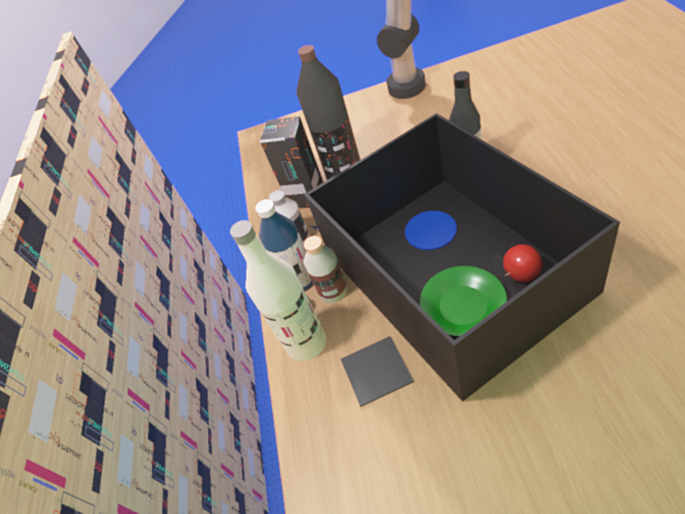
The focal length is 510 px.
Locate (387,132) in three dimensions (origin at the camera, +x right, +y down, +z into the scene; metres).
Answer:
(0.111, -0.303, 1.247)

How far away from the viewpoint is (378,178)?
980mm

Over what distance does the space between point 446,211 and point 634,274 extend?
13.84 inches

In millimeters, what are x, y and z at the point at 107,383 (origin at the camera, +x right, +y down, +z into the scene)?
(-383, 207, 846)

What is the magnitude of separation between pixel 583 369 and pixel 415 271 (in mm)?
326

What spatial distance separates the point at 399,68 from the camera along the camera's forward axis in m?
1.274

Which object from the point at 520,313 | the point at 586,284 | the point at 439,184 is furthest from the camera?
the point at 439,184

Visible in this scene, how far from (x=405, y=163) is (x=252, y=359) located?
996 millimetres

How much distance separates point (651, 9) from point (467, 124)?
0.758 metres

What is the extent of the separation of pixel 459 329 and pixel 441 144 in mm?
380

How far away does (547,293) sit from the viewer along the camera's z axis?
718mm

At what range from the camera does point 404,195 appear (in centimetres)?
104.6

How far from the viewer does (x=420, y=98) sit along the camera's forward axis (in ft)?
4.276

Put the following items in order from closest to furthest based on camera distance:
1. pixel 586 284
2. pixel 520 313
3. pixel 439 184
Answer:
pixel 520 313
pixel 586 284
pixel 439 184

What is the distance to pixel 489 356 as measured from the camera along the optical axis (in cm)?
73.5

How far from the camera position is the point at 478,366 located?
73.4 cm

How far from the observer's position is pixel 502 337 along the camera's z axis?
2.359 feet

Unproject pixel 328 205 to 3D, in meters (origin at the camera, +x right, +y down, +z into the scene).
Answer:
(-0.025, -0.095, 0.949)

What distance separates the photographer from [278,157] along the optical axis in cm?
103.7

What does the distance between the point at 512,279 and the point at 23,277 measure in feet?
2.496

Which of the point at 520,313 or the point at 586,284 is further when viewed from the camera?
the point at 586,284
